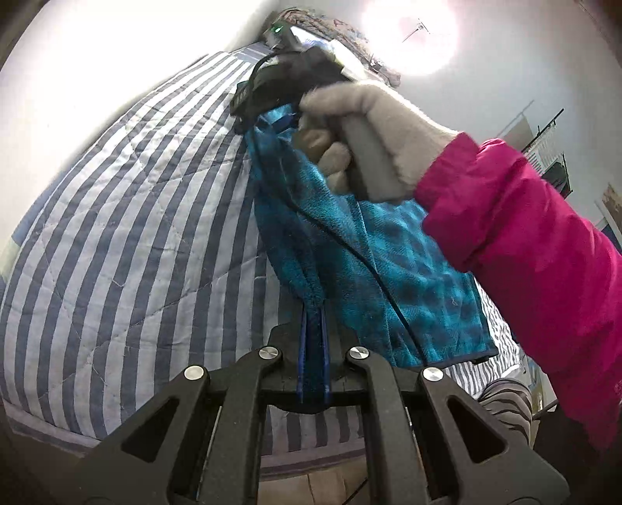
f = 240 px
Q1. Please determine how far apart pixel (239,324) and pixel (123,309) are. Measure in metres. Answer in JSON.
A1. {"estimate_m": 0.086}

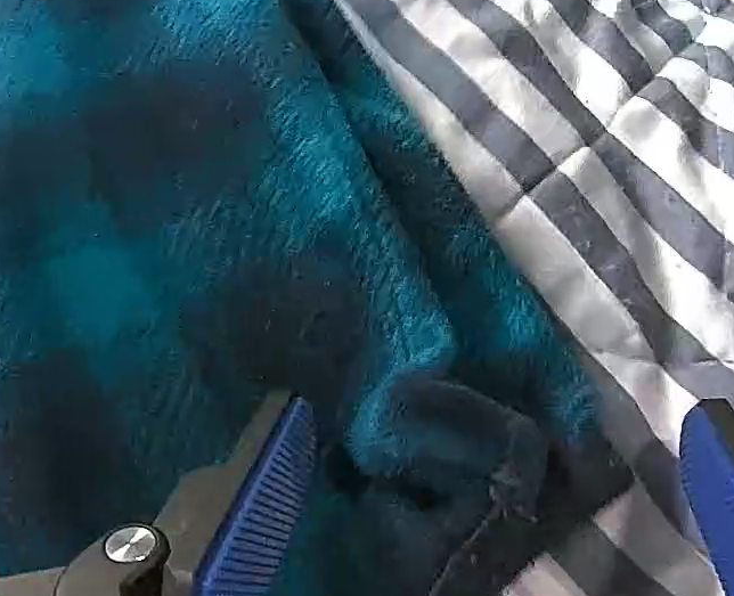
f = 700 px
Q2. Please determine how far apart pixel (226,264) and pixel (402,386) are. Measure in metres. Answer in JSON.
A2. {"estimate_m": 0.041}

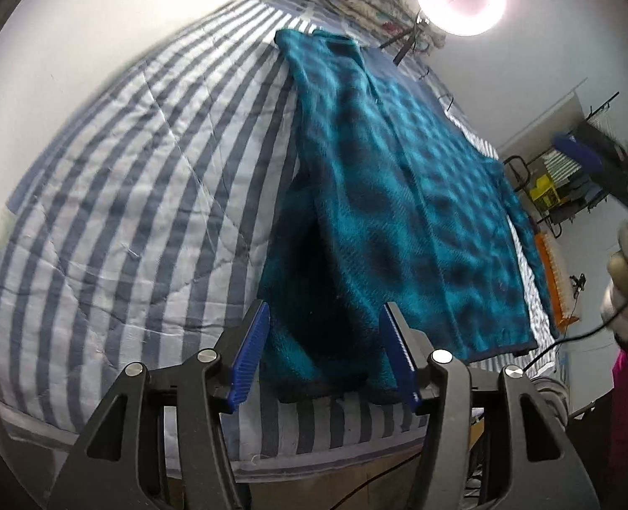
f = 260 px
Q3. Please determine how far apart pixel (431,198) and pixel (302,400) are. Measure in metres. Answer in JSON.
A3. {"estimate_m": 0.278}

